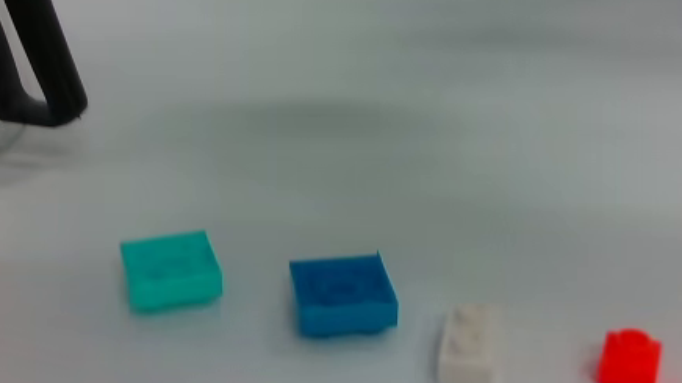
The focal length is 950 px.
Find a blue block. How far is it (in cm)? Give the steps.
Pixel: (343, 294)
Edges: (294, 301), (395, 292)
Size in pixels = sqrt((395 - 294)^2 + (301 - 292)^2) = 101 px
True size ≈ 3.3 cm
Distance = focal length * true size / size in pixels = 950 * 3.3 / 101 = 31.0 cm
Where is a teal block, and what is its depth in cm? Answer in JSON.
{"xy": [171, 268], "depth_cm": 32.8}
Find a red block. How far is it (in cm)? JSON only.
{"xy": [629, 360], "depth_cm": 27.7}
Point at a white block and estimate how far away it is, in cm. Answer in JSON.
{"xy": [465, 349], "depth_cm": 28.4}
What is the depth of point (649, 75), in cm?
51.8
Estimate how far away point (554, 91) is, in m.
0.51
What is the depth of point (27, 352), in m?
0.31
